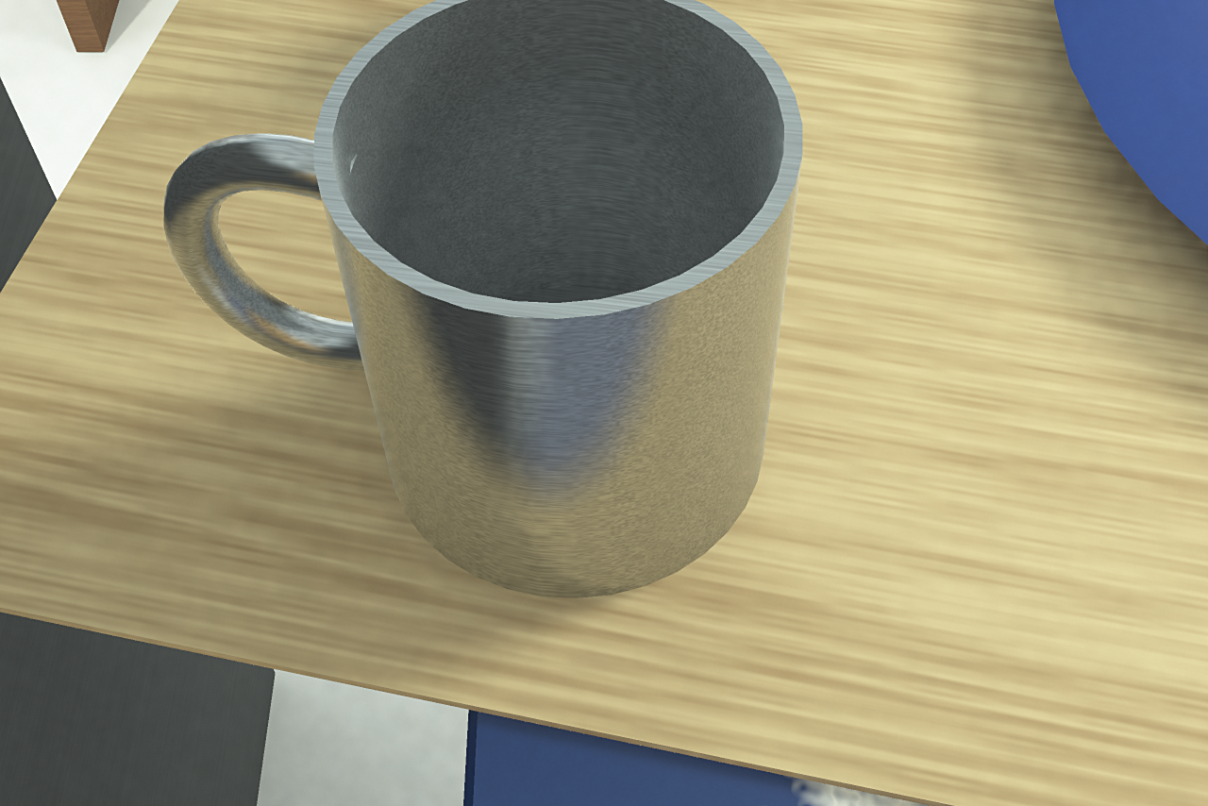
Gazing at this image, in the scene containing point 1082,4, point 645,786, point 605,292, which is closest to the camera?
point 645,786

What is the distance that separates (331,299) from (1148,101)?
19.6cm

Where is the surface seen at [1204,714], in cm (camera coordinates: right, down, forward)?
(11.0, 5.7, 26.6)

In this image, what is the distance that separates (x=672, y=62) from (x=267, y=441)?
4.57 inches

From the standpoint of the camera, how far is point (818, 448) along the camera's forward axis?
0.301 metres

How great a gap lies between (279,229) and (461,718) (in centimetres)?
94.0

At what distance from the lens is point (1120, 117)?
33.5cm

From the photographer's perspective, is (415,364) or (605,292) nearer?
(415,364)

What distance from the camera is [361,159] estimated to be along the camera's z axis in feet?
0.834

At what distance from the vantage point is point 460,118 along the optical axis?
0.900ft

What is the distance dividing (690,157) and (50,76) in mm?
1612

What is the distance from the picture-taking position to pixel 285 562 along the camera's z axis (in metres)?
0.288

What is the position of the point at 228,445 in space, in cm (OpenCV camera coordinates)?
(-7.9, 0.9, 30.4)

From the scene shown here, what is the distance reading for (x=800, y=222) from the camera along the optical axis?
1.111 feet

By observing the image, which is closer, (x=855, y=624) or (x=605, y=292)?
(x=855, y=624)

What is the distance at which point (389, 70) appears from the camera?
25.2 centimetres

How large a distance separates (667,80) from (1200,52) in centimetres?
16.3

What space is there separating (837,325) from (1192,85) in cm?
11.0

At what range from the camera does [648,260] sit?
311mm

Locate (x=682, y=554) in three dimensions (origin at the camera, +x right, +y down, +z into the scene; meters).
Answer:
(0.015, 0.029, 0.281)

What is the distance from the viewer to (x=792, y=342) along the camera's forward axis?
1.043 feet

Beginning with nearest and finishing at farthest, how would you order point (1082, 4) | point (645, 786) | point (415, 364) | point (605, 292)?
point (415, 364)
point (645, 786)
point (605, 292)
point (1082, 4)
